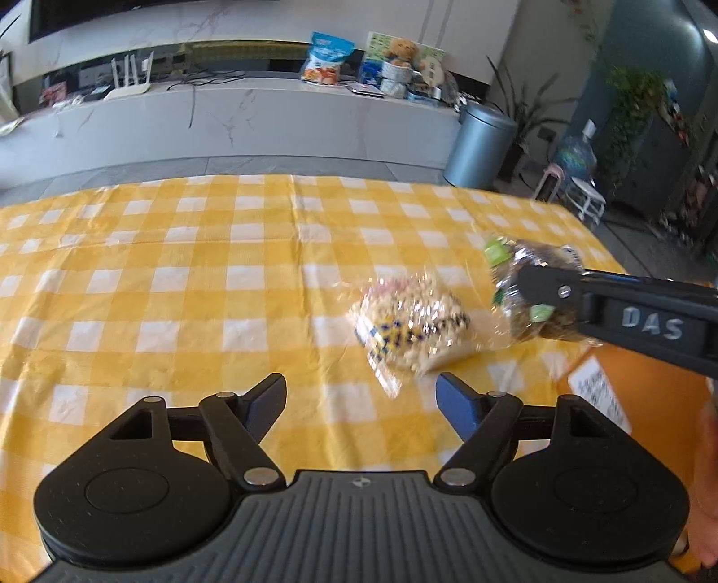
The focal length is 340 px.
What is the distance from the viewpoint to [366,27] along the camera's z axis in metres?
1.141

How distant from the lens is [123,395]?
163 millimetres

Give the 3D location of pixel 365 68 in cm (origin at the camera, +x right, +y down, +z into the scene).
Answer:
(2.1, -107.1, 128.2)

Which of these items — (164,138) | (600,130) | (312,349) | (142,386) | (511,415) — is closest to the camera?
(511,415)

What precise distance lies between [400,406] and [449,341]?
0.185ft

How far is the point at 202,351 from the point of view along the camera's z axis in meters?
0.199

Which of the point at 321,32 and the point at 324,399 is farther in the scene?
the point at 321,32

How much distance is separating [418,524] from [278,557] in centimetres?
2.4

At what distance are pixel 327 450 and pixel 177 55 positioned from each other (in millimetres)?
1607

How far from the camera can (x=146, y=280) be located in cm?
22.7

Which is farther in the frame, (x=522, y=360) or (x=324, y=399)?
(x=522, y=360)

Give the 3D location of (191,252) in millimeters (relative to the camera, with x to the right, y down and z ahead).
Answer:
(-144, -40, 258)

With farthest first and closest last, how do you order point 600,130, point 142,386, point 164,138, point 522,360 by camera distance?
point 600,130
point 164,138
point 522,360
point 142,386

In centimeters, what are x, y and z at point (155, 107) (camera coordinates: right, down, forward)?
(-79.7, -74.5, 95.6)

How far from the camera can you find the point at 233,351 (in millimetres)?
206

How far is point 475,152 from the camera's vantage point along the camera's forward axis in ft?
4.329

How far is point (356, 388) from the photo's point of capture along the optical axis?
0.208 metres

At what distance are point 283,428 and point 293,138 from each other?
1336mm

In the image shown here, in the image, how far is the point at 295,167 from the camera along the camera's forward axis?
1.255 m

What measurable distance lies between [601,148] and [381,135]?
1825 mm

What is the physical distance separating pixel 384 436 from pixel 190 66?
161.0cm

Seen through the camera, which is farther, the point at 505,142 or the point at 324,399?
the point at 505,142

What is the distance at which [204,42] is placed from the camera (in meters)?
1.016
